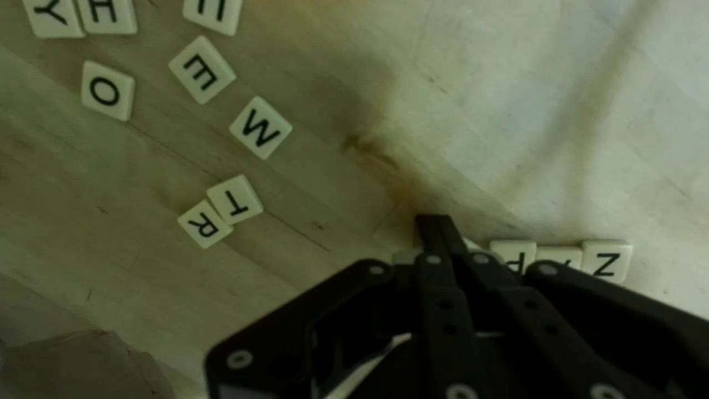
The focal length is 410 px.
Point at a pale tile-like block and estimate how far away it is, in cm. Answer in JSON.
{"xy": [107, 85], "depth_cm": 15.9}
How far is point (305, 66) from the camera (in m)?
0.152
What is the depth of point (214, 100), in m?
0.161
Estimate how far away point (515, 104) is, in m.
0.150
